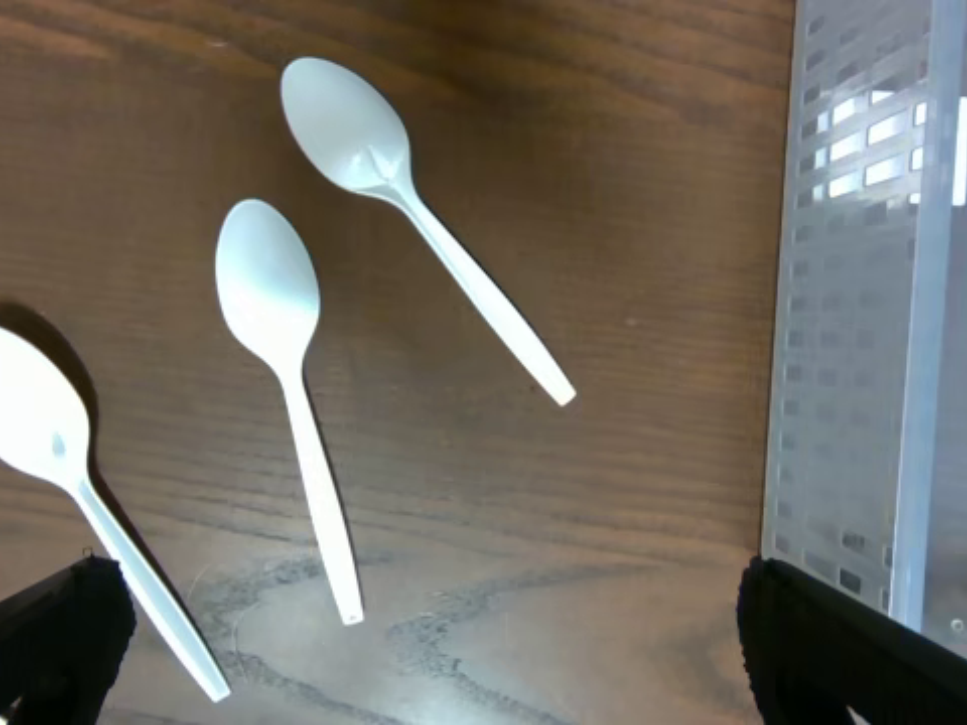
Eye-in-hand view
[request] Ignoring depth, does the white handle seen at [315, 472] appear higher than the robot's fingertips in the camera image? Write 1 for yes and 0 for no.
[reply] 1
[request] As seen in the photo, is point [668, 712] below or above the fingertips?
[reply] below
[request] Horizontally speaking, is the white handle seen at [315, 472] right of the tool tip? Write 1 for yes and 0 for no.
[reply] 0
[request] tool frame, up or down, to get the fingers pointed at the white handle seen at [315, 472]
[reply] down
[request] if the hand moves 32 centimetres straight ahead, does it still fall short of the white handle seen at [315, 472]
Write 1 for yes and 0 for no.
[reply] 0
